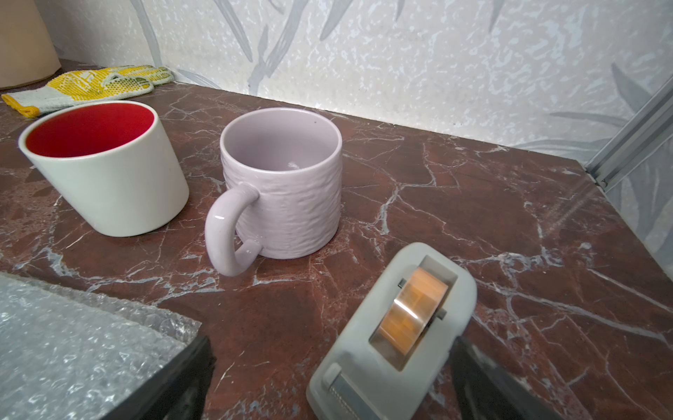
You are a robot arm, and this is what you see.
You're trying to reach the bubble wrap near (x=78, y=356). Move left or right?
[A] right
[B] left
[B]
Along the gripper's forward direction, how far do the fingertips have left to the bubble wrap near (x=78, y=356)?
[A] 0.02 m
[B] 0.03 m
[B]
how far forward along the tool axis is the lilac-grey mug relative to the finger tips
[A] 0.09 m
[B] 0.01 m
[C] 0.04 m
[D] 0.02 m
[A]
aim check on the lilac-grey mug, tolerance 0.02 m
[A] No
[B] Yes
[A]
From the hand camera, give the bubble wrap near (x=78, y=356)'s vertical offset from the gripper centerline.
[A] up: 0.06 m
[B] down: 0.06 m
[B]
